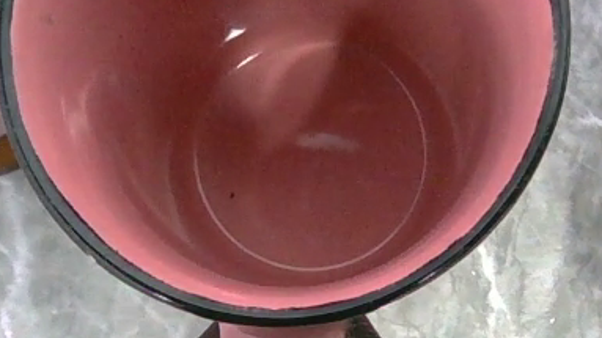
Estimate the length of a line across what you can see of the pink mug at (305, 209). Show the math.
Physical span ≈ 6.7 cm
Endpoints: (49, 209), (506, 209)
Span in pixels = 506 − 49 = 457 px
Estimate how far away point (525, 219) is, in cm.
24.7
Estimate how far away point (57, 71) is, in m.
0.111
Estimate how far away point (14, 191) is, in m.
0.268
